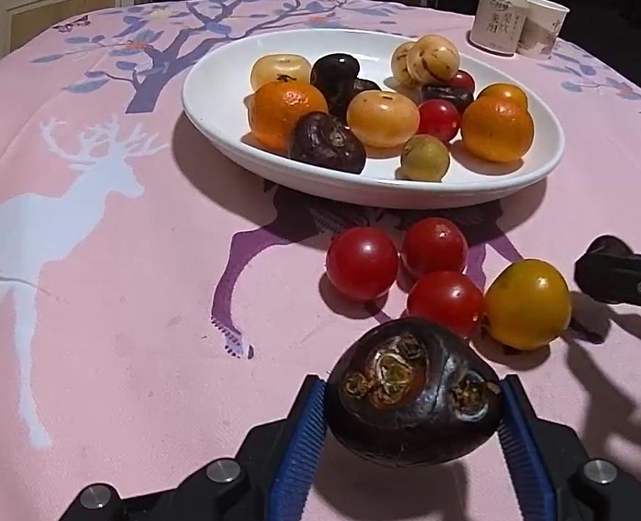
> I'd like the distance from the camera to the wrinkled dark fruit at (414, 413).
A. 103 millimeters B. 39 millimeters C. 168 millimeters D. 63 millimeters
A. 103 millimeters
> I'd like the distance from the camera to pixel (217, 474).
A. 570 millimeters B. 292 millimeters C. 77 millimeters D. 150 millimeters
C. 77 millimeters
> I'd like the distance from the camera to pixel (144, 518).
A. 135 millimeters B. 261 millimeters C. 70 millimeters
C. 70 millimeters
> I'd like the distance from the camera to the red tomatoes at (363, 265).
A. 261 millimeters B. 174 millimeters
B. 174 millimeters
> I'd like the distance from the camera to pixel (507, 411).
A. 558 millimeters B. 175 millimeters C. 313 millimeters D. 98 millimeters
D. 98 millimeters
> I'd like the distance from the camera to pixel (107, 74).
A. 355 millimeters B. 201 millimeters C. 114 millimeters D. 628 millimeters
A. 355 millimeters
